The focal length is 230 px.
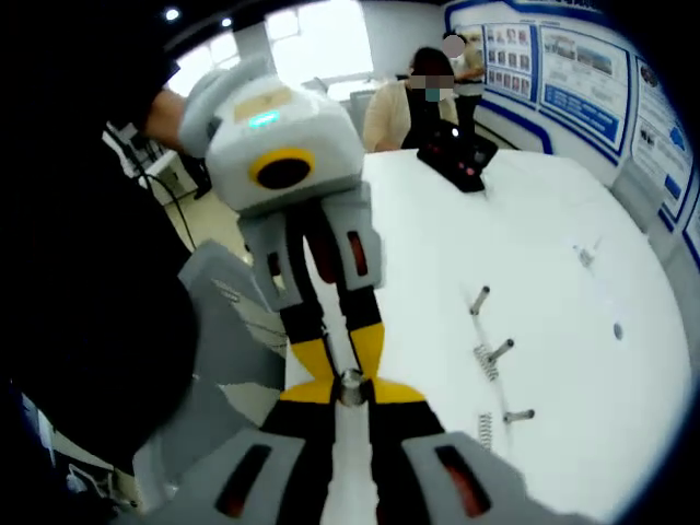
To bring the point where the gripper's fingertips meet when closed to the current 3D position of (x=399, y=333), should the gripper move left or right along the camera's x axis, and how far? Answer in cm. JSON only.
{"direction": "right", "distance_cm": 5.6}

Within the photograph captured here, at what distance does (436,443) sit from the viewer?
0.05m

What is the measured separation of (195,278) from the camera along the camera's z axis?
0.23m

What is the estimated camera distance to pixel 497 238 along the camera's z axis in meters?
0.37

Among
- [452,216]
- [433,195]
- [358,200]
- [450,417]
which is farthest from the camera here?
[433,195]

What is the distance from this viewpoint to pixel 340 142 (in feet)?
0.26

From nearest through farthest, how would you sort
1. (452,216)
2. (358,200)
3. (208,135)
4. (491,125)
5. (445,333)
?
(208,135), (358,200), (445,333), (452,216), (491,125)

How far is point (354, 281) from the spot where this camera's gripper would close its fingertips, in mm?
56

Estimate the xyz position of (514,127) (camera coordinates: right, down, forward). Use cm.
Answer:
(204.9, -183.3, 195.1)

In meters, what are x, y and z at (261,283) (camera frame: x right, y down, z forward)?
(-0.054, 0.008, 0.127)

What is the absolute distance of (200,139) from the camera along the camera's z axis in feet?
0.23

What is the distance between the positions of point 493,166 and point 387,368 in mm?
624

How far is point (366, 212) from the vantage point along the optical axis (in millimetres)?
126

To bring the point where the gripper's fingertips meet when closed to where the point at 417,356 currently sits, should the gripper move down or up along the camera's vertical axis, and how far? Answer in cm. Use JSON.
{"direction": "down", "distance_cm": 4.6}

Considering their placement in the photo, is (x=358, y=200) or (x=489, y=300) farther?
(x=489, y=300)

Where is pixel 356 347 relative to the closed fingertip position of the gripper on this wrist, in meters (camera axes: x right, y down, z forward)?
(-0.003, -0.018, 0.001)

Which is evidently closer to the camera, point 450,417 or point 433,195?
point 450,417

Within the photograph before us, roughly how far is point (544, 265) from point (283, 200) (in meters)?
0.43

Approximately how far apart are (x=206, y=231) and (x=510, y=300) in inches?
96.85

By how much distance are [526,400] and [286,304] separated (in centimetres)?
30.8

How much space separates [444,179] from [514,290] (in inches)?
12.92

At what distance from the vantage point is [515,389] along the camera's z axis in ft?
0.69

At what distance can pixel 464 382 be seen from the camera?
0.23 m

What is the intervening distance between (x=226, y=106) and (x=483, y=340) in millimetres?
341

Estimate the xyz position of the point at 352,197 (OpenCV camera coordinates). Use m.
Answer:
(-0.001, -0.041, 0.124)

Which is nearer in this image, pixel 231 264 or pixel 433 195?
pixel 231 264

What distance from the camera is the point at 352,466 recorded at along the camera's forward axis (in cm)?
19.1
